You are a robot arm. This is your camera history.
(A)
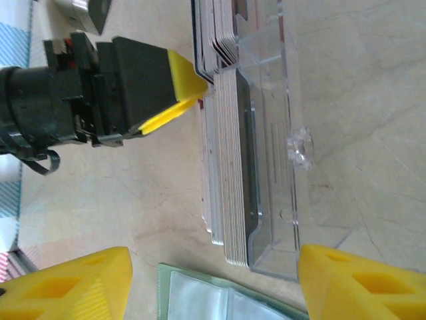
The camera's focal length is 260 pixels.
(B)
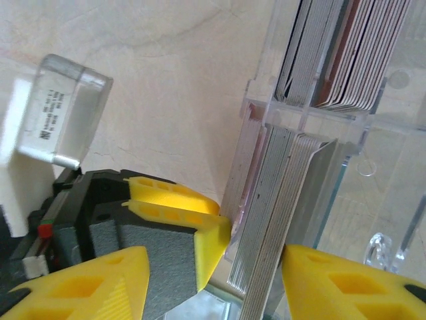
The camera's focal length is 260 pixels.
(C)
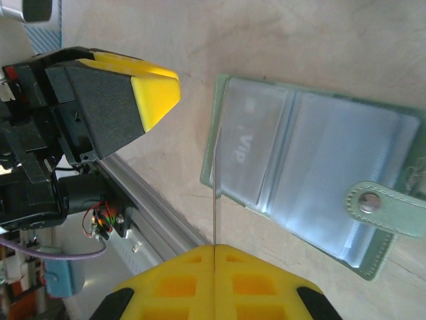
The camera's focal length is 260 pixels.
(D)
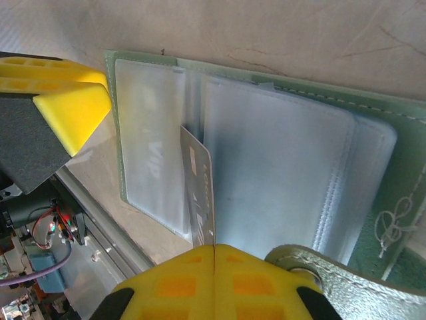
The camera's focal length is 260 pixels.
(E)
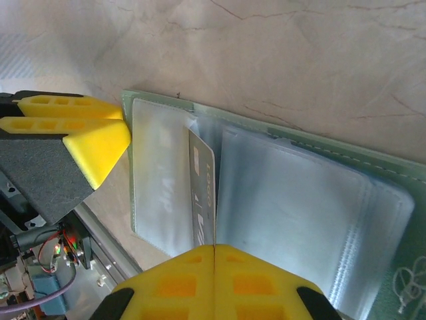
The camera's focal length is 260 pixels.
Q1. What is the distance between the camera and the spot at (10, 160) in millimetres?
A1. roughly 124 mm

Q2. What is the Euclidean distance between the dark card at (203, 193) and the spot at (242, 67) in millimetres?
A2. roughly 54 mm

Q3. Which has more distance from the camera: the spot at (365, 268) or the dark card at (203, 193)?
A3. the dark card at (203, 193)

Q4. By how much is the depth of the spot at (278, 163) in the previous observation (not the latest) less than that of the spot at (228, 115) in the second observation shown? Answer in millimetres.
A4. 126 mm

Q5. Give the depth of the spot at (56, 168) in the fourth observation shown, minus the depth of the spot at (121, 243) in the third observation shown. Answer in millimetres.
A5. -293 mm

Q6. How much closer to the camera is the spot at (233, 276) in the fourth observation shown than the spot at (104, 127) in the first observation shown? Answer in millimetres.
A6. 102 mm

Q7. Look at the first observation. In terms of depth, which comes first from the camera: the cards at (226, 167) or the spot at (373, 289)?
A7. the spot at (373, 289)

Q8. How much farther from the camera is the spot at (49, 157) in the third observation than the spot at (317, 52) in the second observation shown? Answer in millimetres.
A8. 54 mm

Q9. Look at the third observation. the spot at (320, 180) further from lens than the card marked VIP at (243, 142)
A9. no

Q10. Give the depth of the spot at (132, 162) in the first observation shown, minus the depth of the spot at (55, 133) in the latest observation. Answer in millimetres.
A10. 190 mm

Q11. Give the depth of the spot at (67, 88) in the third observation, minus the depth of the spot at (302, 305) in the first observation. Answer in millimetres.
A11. -41 mm

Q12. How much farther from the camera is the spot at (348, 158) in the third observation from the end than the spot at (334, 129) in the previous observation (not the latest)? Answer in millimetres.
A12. 82 mm

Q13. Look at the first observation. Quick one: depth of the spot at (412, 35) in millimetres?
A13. roughly 152 mm

